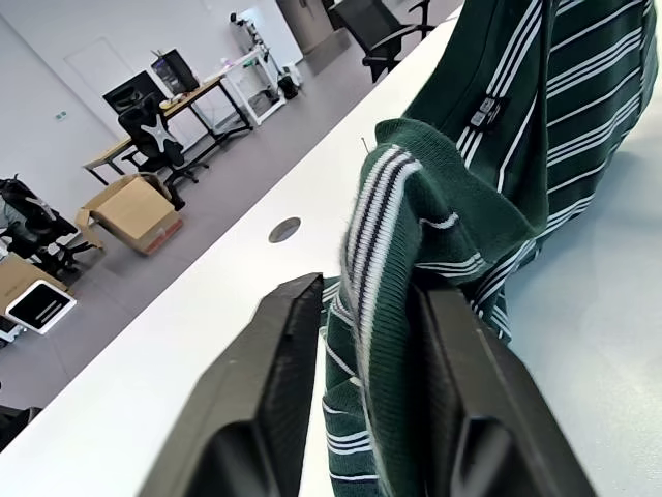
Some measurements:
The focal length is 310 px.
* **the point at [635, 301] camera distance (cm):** 19.7
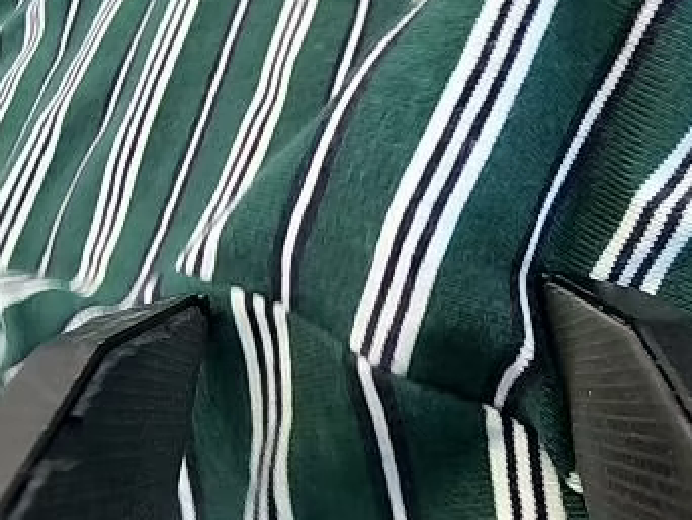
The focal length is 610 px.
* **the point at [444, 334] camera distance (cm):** 9.3
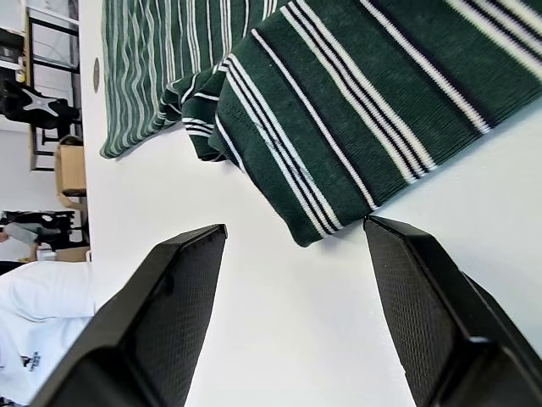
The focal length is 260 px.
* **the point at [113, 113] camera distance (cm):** 36.3
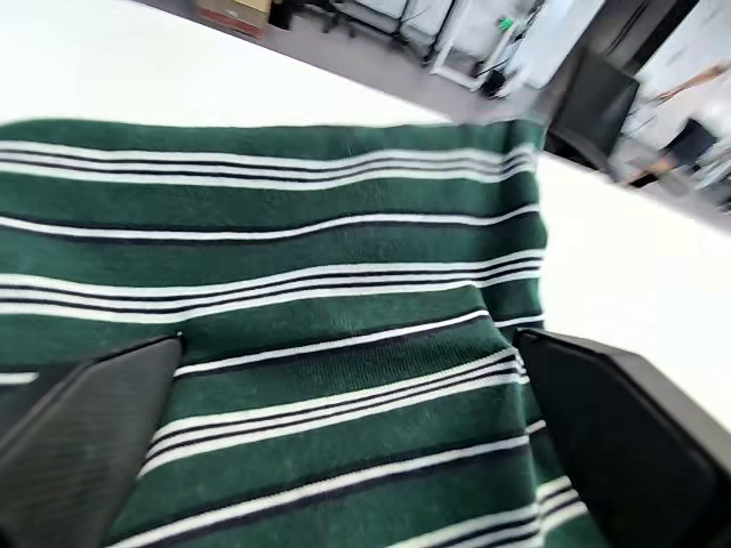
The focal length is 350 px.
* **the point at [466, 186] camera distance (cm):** 14.8
